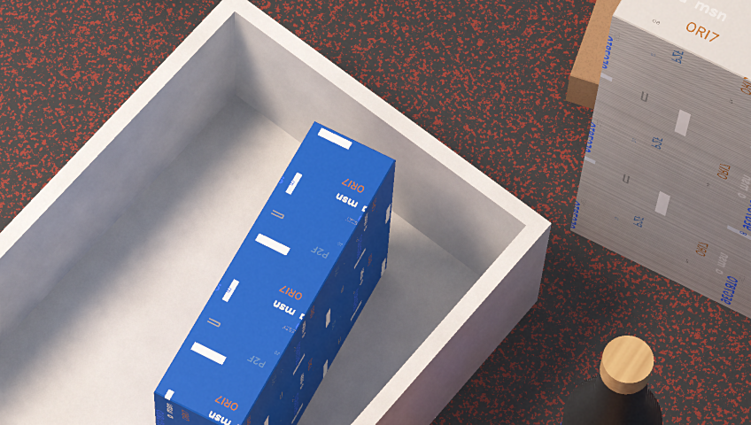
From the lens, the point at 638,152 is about 7.2 feet away.
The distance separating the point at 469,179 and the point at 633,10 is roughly 0.7 feet.
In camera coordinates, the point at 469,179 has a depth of 7.3 feet.
